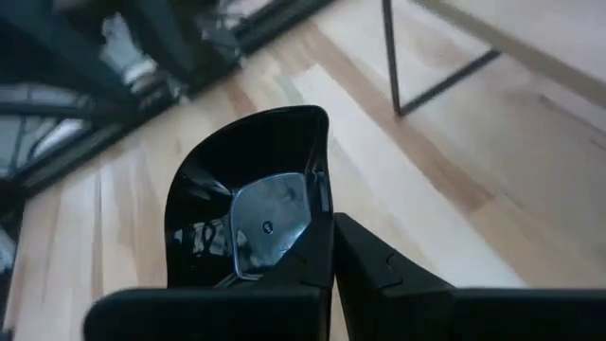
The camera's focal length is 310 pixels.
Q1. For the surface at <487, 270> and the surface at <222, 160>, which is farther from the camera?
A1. The surface at <487, 270>

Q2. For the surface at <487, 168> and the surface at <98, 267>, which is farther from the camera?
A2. The surface at <98, 267>

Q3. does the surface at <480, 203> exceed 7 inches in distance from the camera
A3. Yes

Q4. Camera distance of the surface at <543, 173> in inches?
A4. Roughly 9.6 inches

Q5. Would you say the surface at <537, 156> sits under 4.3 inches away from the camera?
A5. No

